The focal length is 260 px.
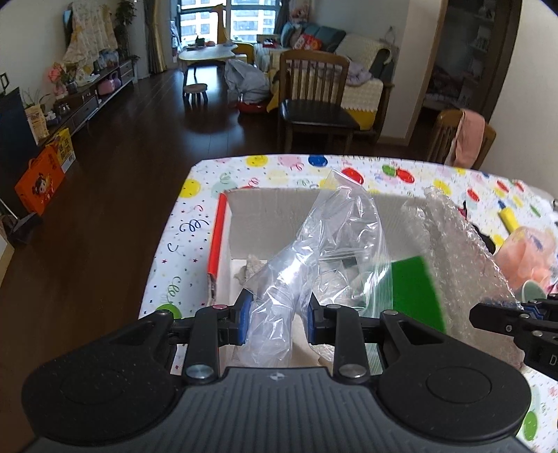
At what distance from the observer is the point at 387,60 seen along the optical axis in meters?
1.485

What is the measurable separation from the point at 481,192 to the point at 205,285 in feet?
2.005

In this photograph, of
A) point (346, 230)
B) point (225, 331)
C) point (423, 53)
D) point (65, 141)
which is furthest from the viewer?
point (65, 141)

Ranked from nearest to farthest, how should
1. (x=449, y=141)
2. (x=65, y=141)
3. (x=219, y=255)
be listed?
1. (x=219, y=255)
2. (x=449, y=141)
3. (x=65, y=141)

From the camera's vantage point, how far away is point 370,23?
1.662 m

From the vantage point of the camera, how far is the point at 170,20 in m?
2.959

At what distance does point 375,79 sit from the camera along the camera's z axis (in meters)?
1.519

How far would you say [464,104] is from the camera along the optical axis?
2.219 m

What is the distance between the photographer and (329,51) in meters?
2.077

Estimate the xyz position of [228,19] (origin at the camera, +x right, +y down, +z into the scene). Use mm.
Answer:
(-788, -3532, 3211)

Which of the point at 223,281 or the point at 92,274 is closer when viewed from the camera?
the point at 223,281

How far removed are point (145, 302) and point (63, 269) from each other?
4.060ft

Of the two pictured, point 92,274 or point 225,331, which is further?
point 92,274

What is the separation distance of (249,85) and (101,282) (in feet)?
6.183

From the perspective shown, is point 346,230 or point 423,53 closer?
point 346,230

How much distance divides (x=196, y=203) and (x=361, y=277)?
0.284 m

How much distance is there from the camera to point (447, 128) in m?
0.848

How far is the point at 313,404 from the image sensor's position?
46 millimetres

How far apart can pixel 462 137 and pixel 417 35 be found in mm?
1150

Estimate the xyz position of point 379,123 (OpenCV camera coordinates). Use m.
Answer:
(0.803, -0.853, 1.807)

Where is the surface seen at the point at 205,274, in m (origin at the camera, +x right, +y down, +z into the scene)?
(-0.084, 0.050, 0.299)

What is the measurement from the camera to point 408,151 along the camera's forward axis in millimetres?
1959

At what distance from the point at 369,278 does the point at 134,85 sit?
4.216m
